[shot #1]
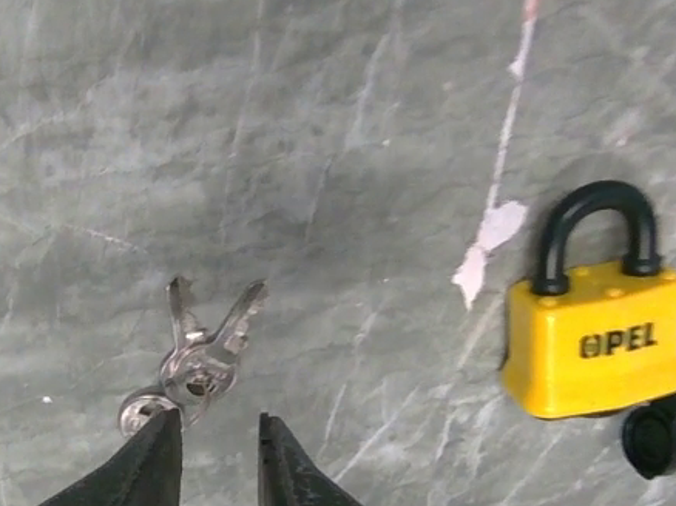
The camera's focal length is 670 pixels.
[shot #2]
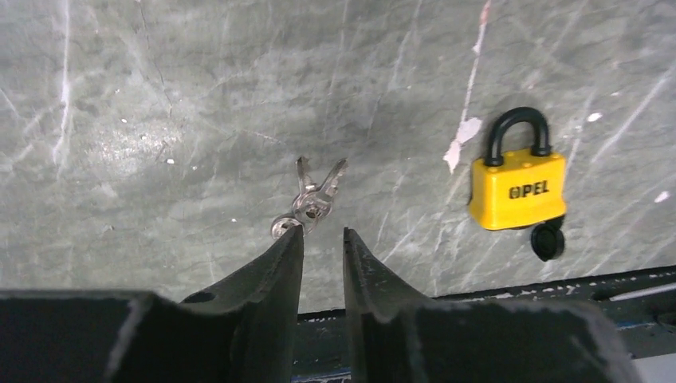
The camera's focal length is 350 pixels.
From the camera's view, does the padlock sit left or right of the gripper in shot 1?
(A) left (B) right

B

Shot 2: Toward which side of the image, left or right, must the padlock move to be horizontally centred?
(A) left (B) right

A

